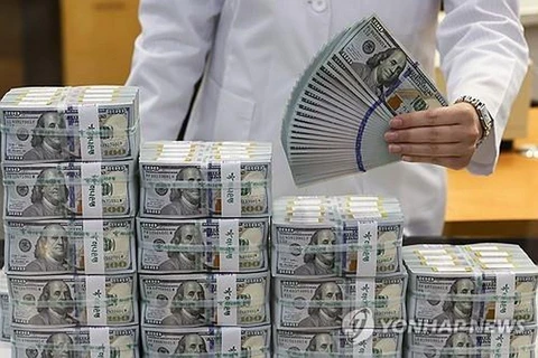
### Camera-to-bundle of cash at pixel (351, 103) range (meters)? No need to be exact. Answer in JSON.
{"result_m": 1.9}

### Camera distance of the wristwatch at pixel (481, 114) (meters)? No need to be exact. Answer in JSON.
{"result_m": 2.0}

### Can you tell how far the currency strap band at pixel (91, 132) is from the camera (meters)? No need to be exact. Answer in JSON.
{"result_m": 1.8}

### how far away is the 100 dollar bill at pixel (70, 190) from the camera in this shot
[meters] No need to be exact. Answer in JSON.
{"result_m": 1.8}

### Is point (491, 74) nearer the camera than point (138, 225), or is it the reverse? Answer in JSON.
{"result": "point (138, 225)"}

